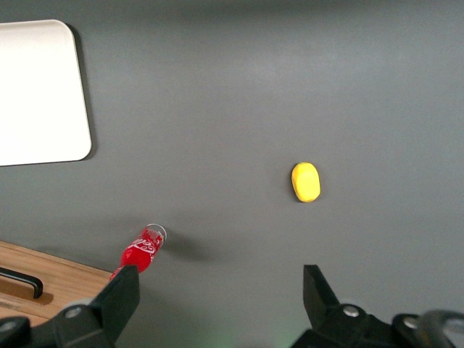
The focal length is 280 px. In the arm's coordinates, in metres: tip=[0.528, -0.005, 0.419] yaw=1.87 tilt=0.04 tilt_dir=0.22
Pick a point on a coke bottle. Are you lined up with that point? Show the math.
Coke bottle: pixel (141, 251)
Going straight down, the gripper lands at: (232, 165)
Gap right in the picture ≈ -0.165 m
Gap up in the picture ≈ -0.139 m
Picture right, in the arm's axes = (cos(yaw), sin(yaw)) = (cos(1.87), sin(1.87)) = (-0.295, 0.956)
Picture up, in the arm's axes = (-sin(yaw), cos(yaw)) = (-0.956, -0.295)
Move = gap right · picture right + gap up · picture up = -0.165 · (-0.295, 0.956) + (-0.139) · (-0.956, -0.295) = (0.182, -0.117) m
Goal = tip + move = (0.528, -0.005) + (0.182, -0.117) = (0.710, -0.122) m
Length of the move = √(0.182² + (-0.117)²) = 0.216 m
Lined up (within 0.02 m)? 0.216 ≥ 0.02, so no
